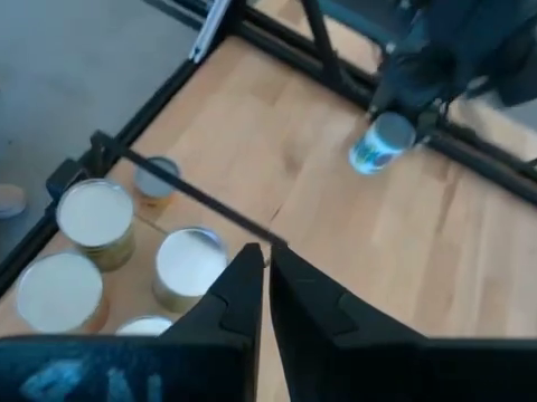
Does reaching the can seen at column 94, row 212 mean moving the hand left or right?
Left
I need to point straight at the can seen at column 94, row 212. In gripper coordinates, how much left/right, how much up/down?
13.1 centimetres left; 7.5 centimetres down
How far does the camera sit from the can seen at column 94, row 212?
33.5 centimetres
